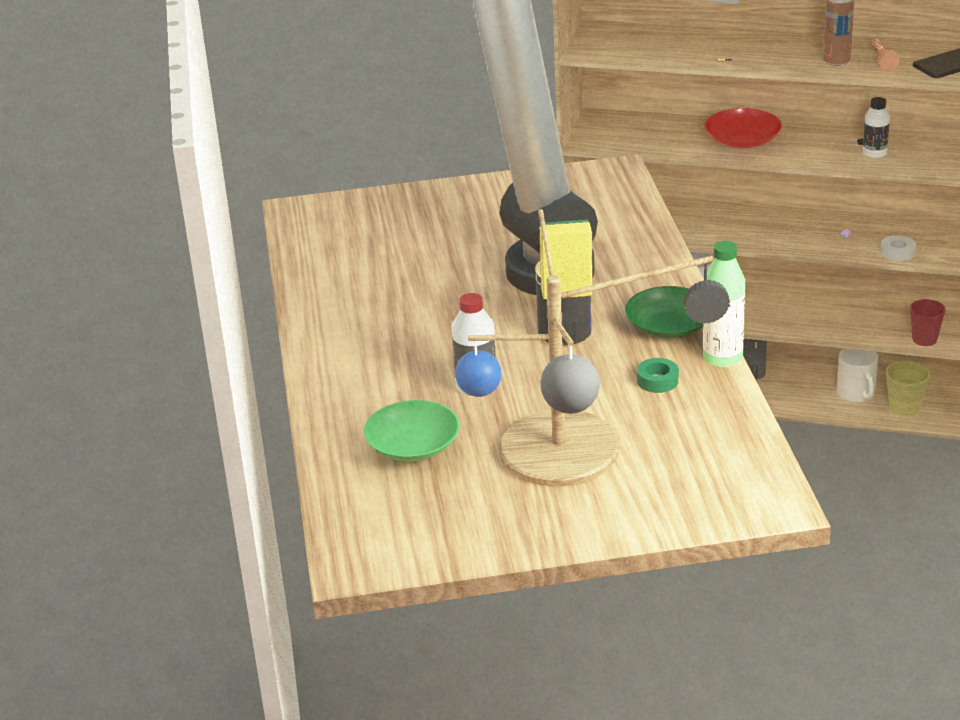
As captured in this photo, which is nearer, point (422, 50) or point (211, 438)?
point (211, 438)

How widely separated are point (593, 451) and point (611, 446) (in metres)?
0.025

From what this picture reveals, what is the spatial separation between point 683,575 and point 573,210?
1159 millimetres

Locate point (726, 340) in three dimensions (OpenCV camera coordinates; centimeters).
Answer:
(32.6, -2.6, 242.4)

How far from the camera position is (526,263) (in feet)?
8.624

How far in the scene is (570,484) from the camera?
2.245 meters

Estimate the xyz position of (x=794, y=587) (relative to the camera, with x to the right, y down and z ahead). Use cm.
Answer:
(59.3, 42.9, 346.2)

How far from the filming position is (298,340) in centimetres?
255.5

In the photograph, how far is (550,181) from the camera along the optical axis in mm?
2538

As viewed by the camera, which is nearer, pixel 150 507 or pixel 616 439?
pixel 616 439

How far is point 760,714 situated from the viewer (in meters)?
3.191

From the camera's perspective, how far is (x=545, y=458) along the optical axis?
89.54 inches

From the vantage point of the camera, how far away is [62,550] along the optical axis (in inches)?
144.46

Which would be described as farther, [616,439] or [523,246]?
[523,246]

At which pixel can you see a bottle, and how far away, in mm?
[729, 327], 2413 mm

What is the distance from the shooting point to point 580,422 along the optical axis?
7.657 ft

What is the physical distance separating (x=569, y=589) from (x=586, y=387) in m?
1.528

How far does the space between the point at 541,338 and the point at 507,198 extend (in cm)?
45.5
